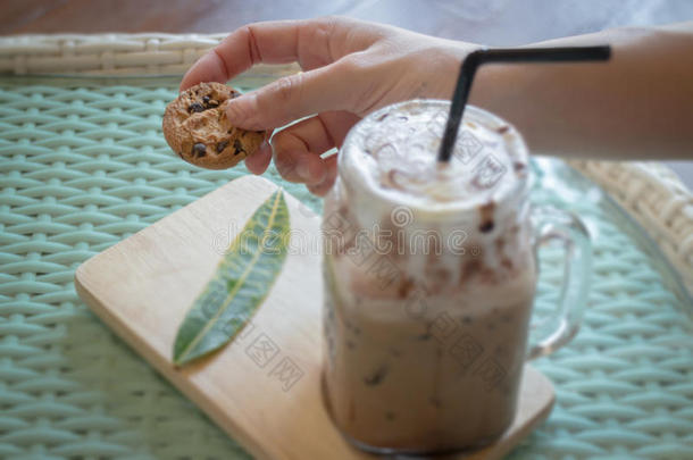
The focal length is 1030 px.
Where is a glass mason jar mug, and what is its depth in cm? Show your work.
Position in the image: (435, 281)
Edge pixels: (422, 451), (445, 103)
Size in the image = sqrt((445 - 422)^2 + (451 - 103)^2) = 349 px
Actual size: about 13.2 cm
Depth = focal length * actual size / size in the image = 1030 * 13.2 / 349 = 39.0 cm
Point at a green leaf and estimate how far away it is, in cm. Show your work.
Position in the image: (238, 283)
Edge pixels: (183, 362), (285, 201)
Size in the image = sqrt((285 - 183)^2 + (362 - 201)^2) = 191 px
Actual size: about 9.0 cm
Depth = focal length * actual size / size in the image = 1030 * 9.0 / 191 = 48.5 cm
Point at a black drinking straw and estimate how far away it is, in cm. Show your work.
Position in the image: (508, 57)
Edge pixels: (451, 107), (608, 46)
Size in the image = sqrt((608 - 451)^2 + (107 - 46)^2) = 168 px
Actual size: about 6.3 cm
Depth = focal length * actual size / size in the image = 1030 * 6.3 / 168 = 38.6 cm
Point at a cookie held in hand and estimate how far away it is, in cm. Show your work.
Position in the image: (207, 128)
Edge pixels: (174, 100), (243, 158)
Size in the image = sqrt((243 - 174)^2 + (158 - 100)^2) = 90 px
Actual size: about 4.5 cm
Depth = focal length * actual size / size in the image = 1030 * 4.5 / 90 = 51.5 cm
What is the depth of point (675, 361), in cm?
47.3
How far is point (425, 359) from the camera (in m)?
0.389
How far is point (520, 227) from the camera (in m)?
0.390
